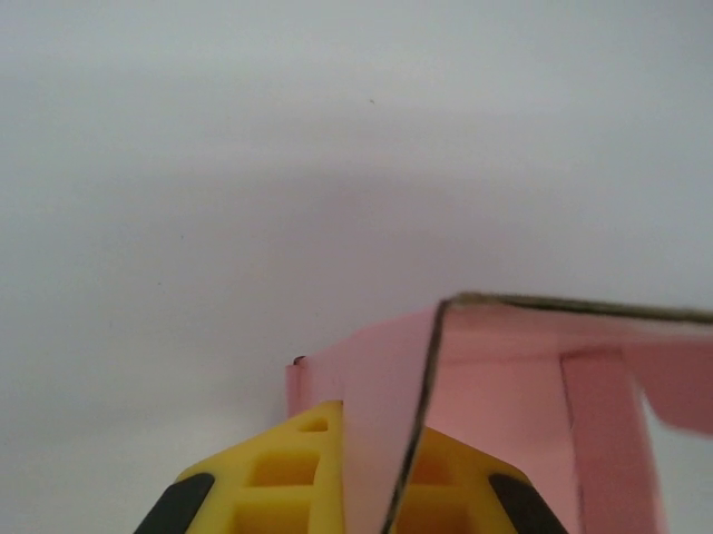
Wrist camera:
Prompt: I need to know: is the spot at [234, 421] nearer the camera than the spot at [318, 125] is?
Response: Yes

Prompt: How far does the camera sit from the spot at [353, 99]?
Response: 30 centimetres

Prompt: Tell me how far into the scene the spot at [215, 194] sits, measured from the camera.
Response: 25 centimetres

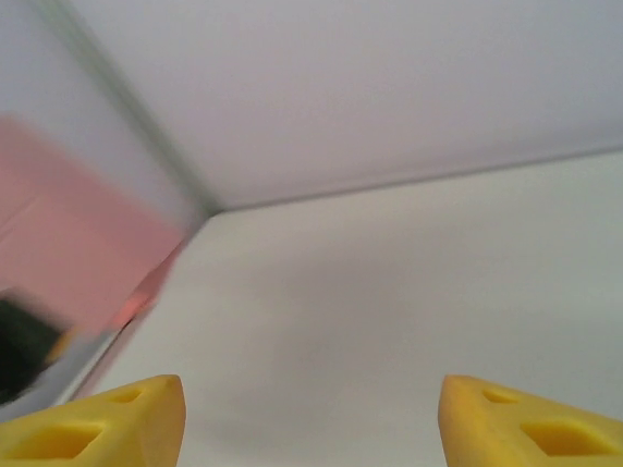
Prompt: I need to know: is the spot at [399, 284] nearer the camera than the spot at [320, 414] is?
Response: No

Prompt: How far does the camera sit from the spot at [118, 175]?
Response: 85 centimetres

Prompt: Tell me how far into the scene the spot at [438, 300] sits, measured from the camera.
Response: 45 centimetres

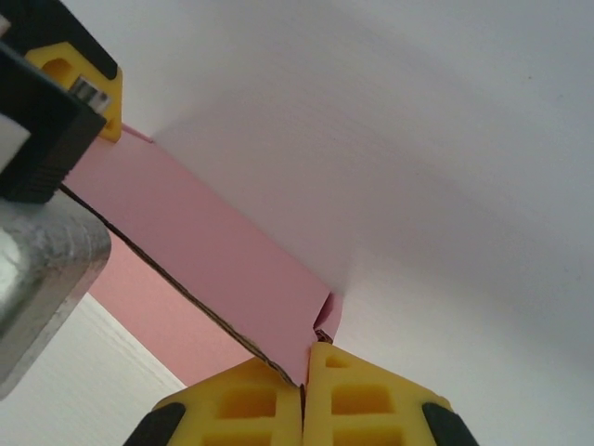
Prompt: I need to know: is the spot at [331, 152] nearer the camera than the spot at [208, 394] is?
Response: No

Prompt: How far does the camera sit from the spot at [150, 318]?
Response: 21 centimetres

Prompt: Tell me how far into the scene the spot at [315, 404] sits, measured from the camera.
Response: 6 centimetres

